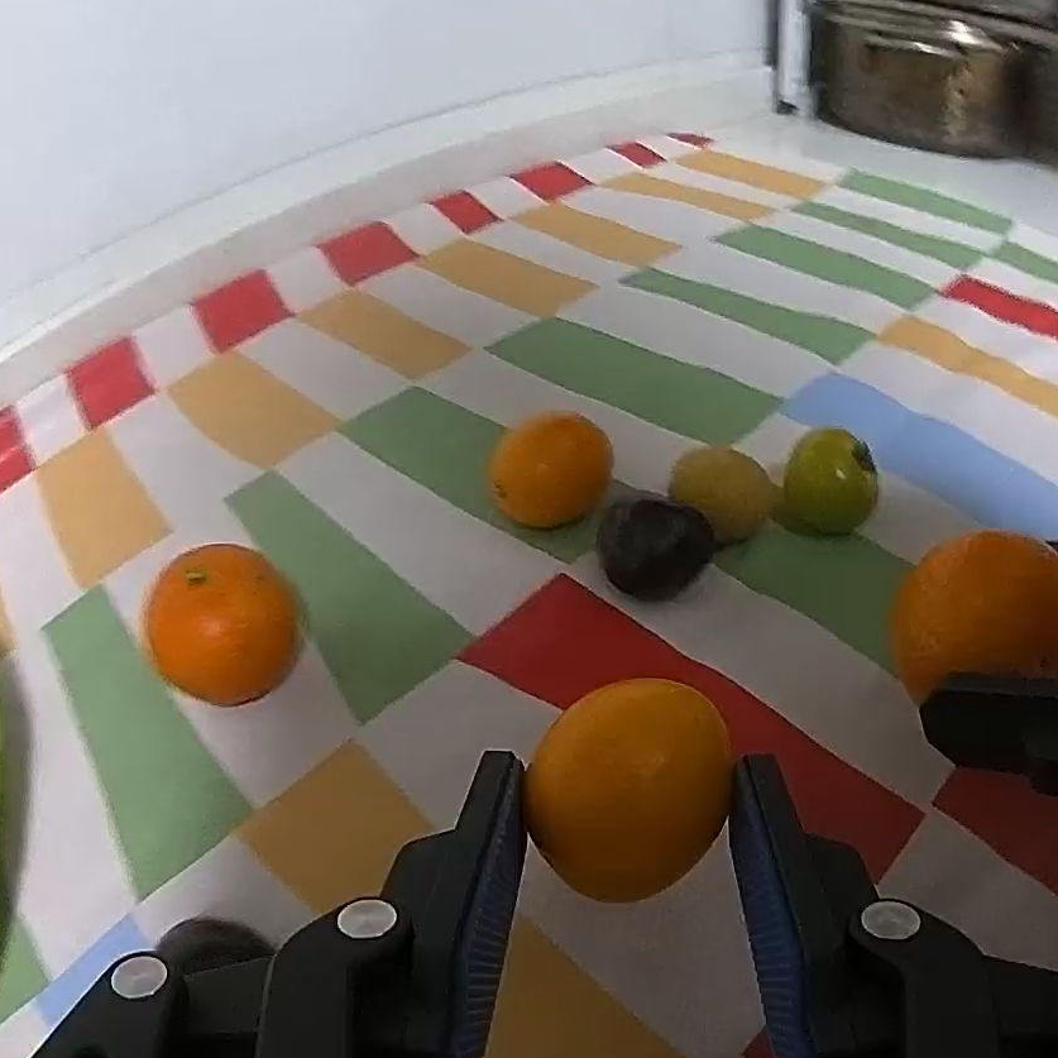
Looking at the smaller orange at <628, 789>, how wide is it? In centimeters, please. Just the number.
3.1
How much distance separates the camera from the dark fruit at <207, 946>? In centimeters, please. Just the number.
11.4
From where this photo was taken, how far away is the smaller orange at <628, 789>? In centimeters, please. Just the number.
10.8
